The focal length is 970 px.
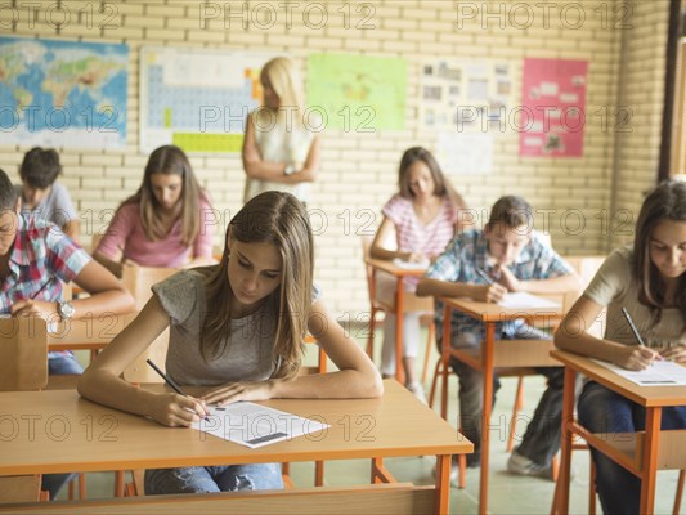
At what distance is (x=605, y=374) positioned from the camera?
112 inches

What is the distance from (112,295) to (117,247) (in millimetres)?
1412

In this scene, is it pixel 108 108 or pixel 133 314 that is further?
pixel 108 108

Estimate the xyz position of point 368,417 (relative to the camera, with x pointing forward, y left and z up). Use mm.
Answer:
(2269, -60, -374)

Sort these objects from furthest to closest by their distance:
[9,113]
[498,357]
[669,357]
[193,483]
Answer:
[9,113], [498,357], [669,357], [193,483]

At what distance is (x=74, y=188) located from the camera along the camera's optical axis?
6784mm

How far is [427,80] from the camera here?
7.28 metres

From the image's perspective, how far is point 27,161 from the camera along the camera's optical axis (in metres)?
5.48

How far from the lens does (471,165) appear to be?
748 cm

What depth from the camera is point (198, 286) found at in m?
2.48

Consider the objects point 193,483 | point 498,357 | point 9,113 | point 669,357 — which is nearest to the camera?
point 193,483

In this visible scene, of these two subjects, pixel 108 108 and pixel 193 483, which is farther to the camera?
pixel 108 108

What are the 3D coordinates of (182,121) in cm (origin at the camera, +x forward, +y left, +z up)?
(686, 114, 96)

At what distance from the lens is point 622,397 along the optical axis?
3.13 m

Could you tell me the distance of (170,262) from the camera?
4759 millimetres

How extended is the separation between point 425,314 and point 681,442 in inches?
102

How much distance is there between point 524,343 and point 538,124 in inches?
160

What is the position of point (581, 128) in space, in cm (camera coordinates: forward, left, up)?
(768, -187, 102)

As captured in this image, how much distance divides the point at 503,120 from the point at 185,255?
3.53m

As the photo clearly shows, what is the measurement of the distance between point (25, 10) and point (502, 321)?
423 cm

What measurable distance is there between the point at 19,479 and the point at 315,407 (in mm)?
706

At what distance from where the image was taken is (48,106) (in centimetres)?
663

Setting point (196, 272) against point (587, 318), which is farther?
point (587, 318)
